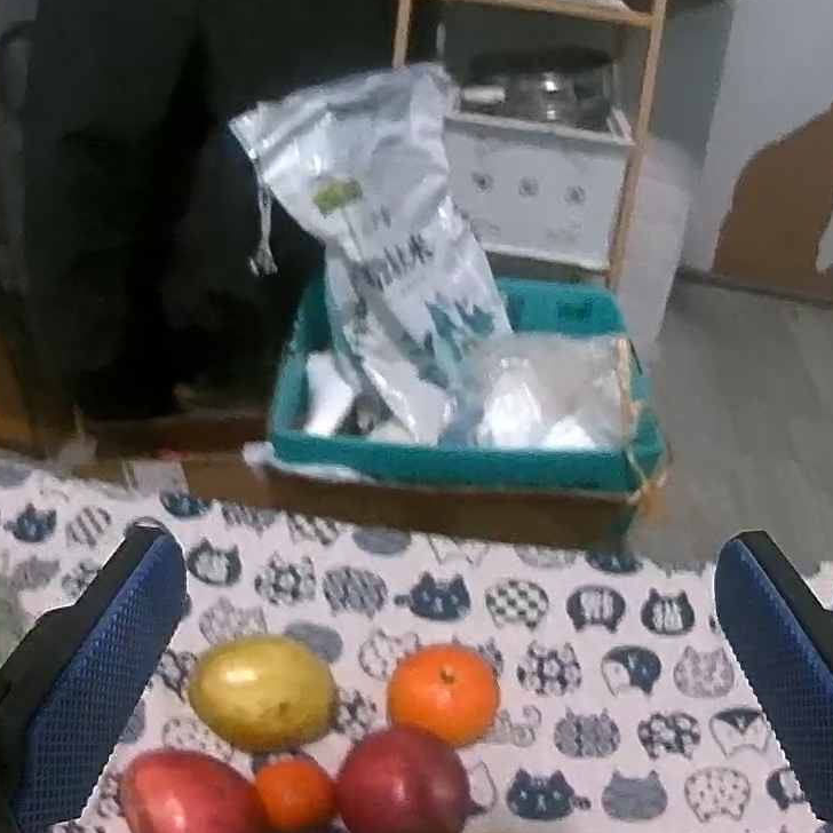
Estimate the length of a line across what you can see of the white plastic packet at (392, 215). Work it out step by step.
Actual span: about 28.6 cm
Edge pixels: (332, 82), (460, 363)
Span in pixels = sqrt((460 - 332)^2 + (363 - 82)^2) = 309 px
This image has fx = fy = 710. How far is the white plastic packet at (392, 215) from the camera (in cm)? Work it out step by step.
Distance = focal length * actual span / span in pixels = 710 * 28.6 / 309 = 65.7 cm
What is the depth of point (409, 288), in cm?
66.0
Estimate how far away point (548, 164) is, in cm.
77.6
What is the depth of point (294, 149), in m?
0.58
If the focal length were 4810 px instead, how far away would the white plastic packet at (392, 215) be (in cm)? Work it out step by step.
Distance = focal length * actual span / span in pixels = 4810 * 28.6 / 309 = 445.2 cm
